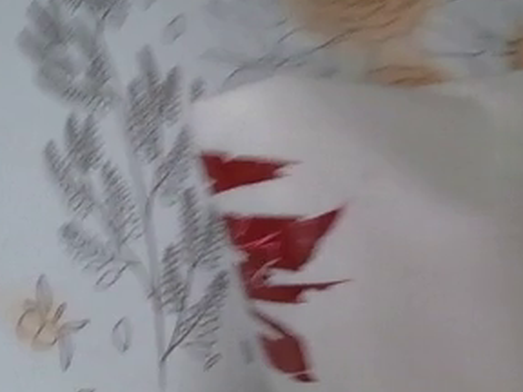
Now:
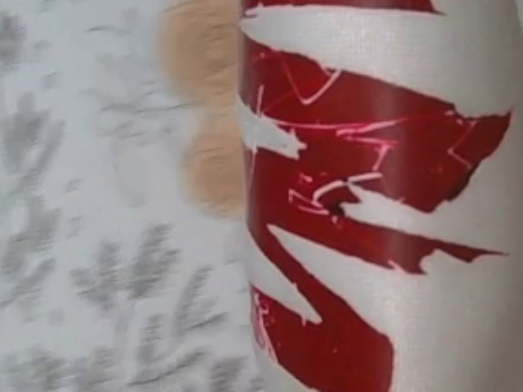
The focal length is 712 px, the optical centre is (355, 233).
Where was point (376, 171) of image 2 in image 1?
moved
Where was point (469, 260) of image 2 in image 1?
moved
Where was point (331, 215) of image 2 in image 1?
moved
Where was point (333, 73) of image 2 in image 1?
moved
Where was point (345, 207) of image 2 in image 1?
moved
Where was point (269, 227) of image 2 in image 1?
moved
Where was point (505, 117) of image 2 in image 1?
moved
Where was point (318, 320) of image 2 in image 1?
moved
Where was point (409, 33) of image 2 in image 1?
moved
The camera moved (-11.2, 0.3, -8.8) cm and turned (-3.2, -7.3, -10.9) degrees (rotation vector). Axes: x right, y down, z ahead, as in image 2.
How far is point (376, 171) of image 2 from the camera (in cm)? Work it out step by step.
Same point in image 1: it moved, so can't triangulate
Depth ≈ 6.7 cm
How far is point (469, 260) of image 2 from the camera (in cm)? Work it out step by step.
Same point in image 1: it moved, so can't triangulate
Depth ≈ 7.0 cm
